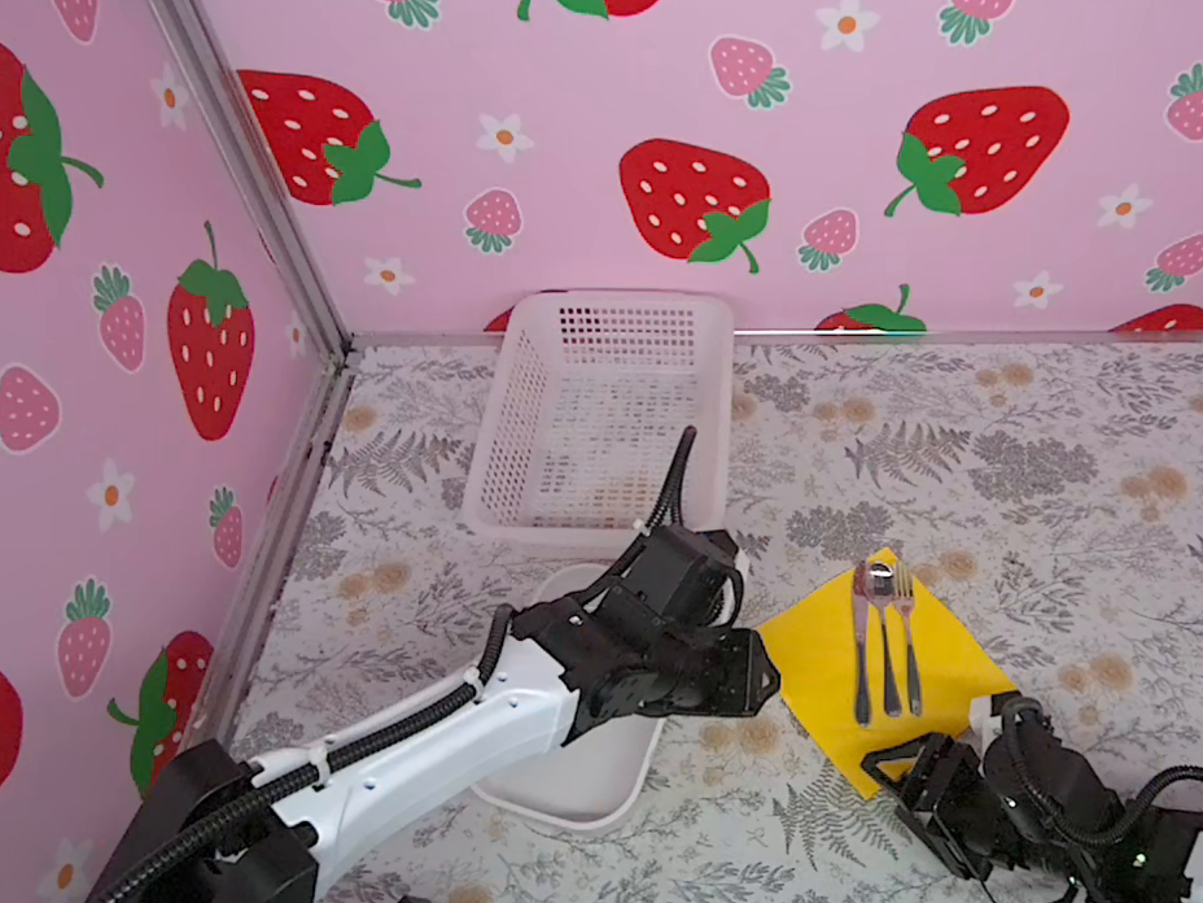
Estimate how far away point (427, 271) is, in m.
1.20
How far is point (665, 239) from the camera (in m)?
1.17
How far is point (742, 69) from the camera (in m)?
1.00
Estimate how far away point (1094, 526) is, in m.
1.06
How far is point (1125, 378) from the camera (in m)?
1.21
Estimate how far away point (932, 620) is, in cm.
98.5
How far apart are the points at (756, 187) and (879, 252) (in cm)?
18.2
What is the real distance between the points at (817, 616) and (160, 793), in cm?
65.4
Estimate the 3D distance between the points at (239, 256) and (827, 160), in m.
0.68
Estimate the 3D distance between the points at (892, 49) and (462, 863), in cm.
88.9
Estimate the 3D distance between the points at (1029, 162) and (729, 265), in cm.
37.7
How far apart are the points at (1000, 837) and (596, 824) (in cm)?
32.8
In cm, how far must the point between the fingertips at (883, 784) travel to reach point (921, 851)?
6.8
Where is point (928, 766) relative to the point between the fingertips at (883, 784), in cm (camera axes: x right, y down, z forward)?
2.4, -4.5, -8.0
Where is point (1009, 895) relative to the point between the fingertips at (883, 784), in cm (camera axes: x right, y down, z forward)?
10.5, 8.7, -2.5
